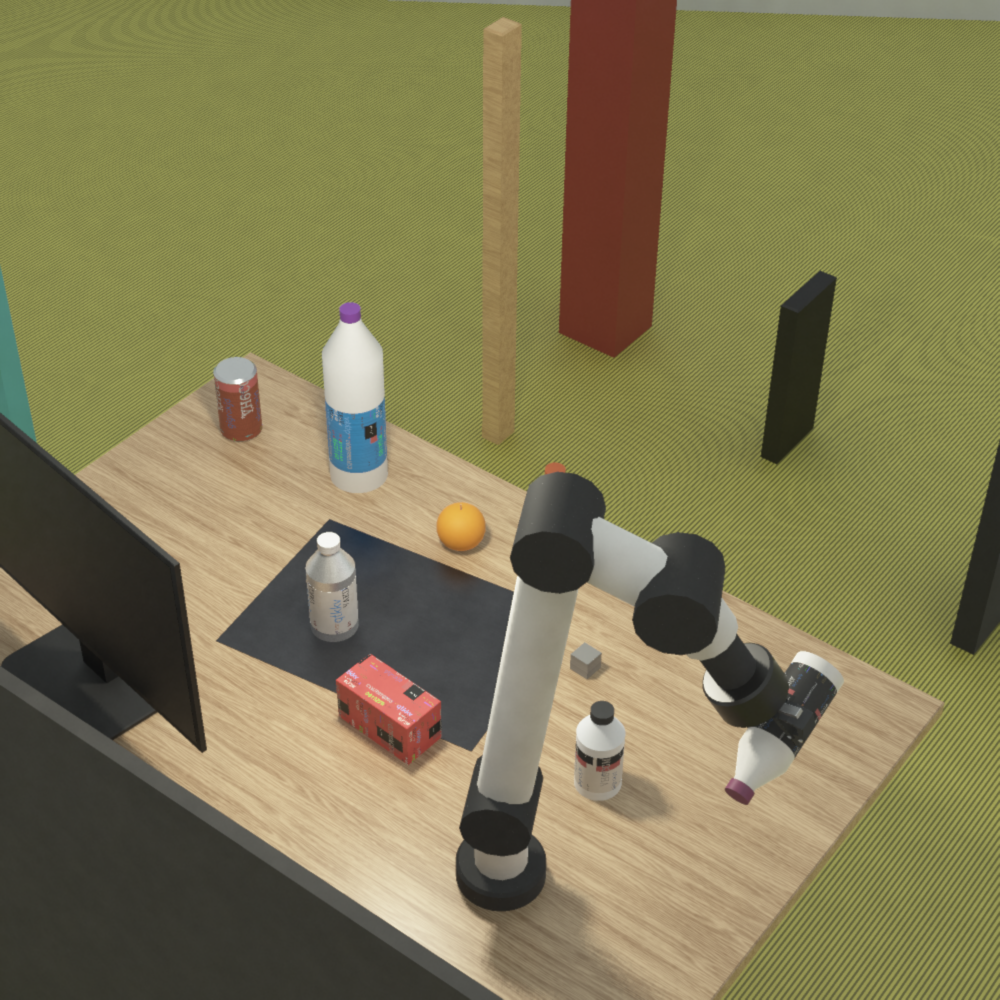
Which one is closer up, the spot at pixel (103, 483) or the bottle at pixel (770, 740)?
the bottle at pixel (770, 740)
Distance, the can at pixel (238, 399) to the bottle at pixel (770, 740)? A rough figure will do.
1.2 metres
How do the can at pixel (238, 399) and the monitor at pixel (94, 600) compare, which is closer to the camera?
the monitor
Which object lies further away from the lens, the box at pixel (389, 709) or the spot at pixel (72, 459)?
the spot at pixel (72, 459)
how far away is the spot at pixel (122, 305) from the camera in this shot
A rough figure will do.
4.6 metres
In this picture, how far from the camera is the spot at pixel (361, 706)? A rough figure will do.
2.4 metres
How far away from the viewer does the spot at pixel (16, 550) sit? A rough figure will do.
2.5 metres
